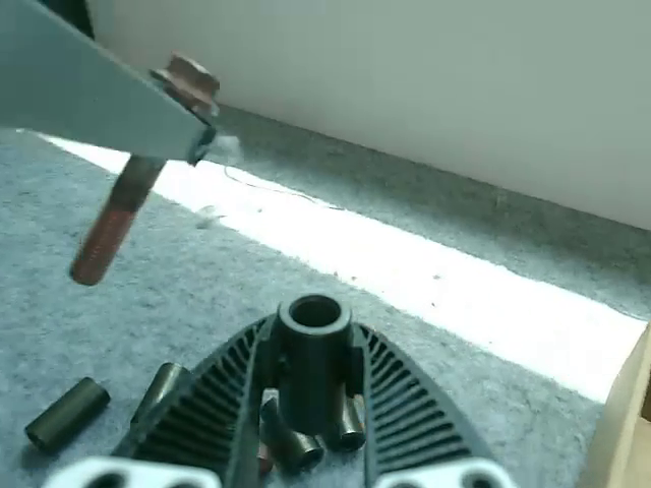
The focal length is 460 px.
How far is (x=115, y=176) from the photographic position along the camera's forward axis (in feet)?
1.399

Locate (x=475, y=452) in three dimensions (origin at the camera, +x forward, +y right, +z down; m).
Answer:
(0.078, 0.023, 0.035)

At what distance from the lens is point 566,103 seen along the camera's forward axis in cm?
39.9

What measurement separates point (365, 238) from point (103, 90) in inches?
11.60

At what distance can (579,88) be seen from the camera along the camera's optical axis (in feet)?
1.276

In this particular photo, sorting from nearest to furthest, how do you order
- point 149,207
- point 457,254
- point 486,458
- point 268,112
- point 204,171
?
point 486,458, point 457,254, point 149,207, point 204,171, point 268,112

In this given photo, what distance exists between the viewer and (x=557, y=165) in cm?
42.4

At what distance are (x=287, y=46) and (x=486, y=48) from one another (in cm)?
22.0

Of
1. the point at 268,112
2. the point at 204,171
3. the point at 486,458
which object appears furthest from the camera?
the point at 268,112

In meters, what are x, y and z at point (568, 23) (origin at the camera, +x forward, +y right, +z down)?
(0.372, 0.187, -0.179)

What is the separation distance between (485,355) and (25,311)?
283 mm

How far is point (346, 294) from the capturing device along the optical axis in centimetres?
31.5

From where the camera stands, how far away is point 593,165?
40.9 cm

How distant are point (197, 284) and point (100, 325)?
63 millimetres

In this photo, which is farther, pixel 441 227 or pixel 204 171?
pixel 204 171

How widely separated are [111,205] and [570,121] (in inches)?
15.50

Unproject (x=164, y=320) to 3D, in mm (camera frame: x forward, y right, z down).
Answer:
(285, -107, 47)

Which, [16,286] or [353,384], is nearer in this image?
[353,384]

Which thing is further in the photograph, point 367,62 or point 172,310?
point 367,62

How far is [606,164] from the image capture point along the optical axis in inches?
15.89

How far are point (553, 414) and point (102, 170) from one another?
1.372ft

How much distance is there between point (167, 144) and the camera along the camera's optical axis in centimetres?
10.9

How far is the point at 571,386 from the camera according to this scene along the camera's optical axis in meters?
0.263
